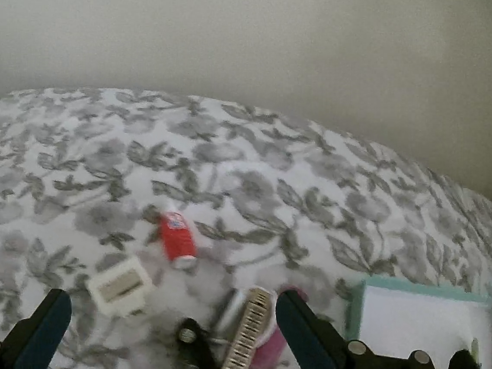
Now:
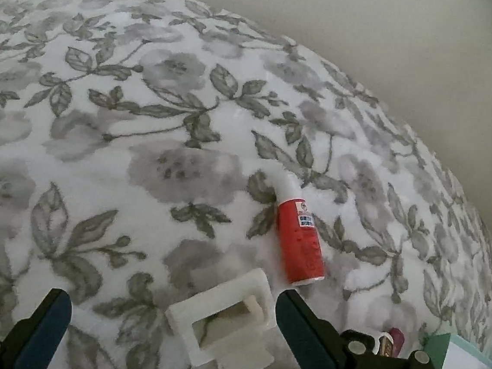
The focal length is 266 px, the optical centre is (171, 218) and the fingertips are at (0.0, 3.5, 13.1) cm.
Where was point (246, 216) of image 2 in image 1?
[143, 233]
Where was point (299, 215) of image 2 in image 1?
[170, 222]
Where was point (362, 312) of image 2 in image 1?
[250, 280]
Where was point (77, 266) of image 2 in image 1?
[50, 277]
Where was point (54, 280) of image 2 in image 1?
[39, 286]
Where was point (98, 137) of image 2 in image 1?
[59, 208]
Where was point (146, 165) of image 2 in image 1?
[83, 218]
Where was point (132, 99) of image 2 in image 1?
[78, 181]
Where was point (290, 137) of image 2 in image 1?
[180, 175]
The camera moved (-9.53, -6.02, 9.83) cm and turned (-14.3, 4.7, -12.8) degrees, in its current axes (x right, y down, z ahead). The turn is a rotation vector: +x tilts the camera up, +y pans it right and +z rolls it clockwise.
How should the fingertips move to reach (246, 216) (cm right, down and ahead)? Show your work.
In image 1: (143, 233)
Lens distortion: small
With the camera's turn undone = (143, 233) rotated by (14.3, -4.7, 12.8) degrees = (125, 157)
Disparity in x = 125 − 246 = -121 px
Pixels from centre = 125 − 171 = -46 px
Depth = (focal length × move right − pixels from centre × move ahead) / disparity = (266 × (-9.53) − (-46) × 9.83) / (-121) = (-2534.98 − (-452.18)) / (-121) = -2082.8 / (-121) = 17.2 cm
Right of the camera ≈ 5.0 cm
Down from the camera ≈ -0.1 cm
From the fingertips = (right, down, depth) − fingertips = (5.0, -0.1, 17.2) − (0.0, 3.5, 13.1) = (5.0, -3.6, 4.1) cm
Between the fingers? no
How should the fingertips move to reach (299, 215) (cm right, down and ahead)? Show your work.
In image 1: (170, 222)
Lens distortion: too large to triangulate
Depth ≈ 15.3 cm
Right of the camera ≈ 8.0 cm
Down from the camera ≈ -0.2 cm
From the fingertips = (right, down, depth) − fingertips = (8.0, -0.2, 15.3) − (0.0, 3.5, 13.1) = (8.0, -3.7, 2.2) cm
Between the fingers? no
